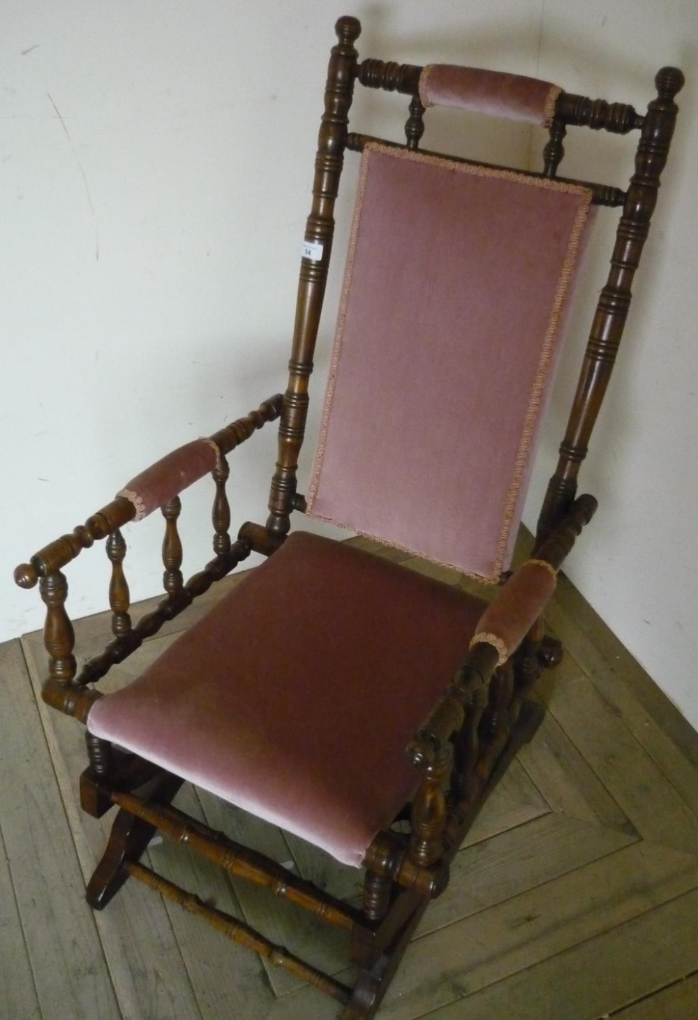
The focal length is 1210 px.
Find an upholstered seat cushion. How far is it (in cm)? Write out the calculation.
Pixel: (302, 692)
Endpoints: (149, 759), (483, 603)
Size in the image = sqrt((483 - 149)^2 + (759 - 603)^2) = 369 px
Physical size: about 47.4 cm
Depth = focal length * physical size / size in the image = 1210 * 47.4 / 369 = 155.4 cm
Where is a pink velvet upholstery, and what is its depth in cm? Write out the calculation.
Pixel: (443, 354)
Endpoints: (412, 550), (474, 167)
Size in the image = sqrt((474 - 412)^2 + (550 - 167)^2) = 388 px
Physical size: about 52.9 cm
Depth = focal length * physical size / size in the image = 1210 * 52.9 / 388 = 165.0 cm
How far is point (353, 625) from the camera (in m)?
1.664
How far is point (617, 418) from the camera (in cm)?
203.9
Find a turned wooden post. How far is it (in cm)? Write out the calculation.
Pixel: (315, 270)
Endpoints: (278, 531), (348, 17)
Size in the image = sqrt((348 - 278)^2 + (531 - 17)^2) = 519 px
Physical size: about 72.4 cm
Depth = focal length * physical size / size in the image = 1210 * 72.4 / 519 = 168.8 cm
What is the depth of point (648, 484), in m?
1.996
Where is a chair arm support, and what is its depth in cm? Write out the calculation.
Pixel: (500, 632)
Endpoints: (414, 765), (590, 496)
Size in the image = sqrt((590 - 414)^2 + (765 - 496)^2) = 321 px
Physical size: about 37.8 cm
Depth = focal length * physical size / size in the image = 1210 * 37.8 / 321 = 142.5 cm
